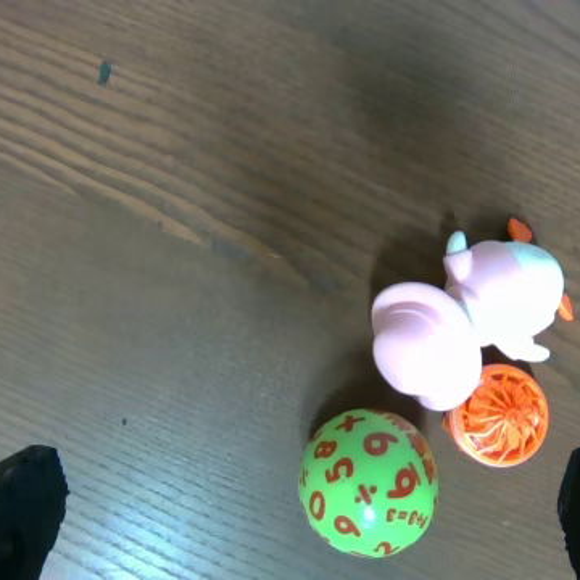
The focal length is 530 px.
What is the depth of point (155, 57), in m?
0.30
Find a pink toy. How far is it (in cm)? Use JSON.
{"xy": [495, 308], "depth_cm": 25.9}
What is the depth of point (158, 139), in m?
0.30
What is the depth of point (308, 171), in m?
0.30
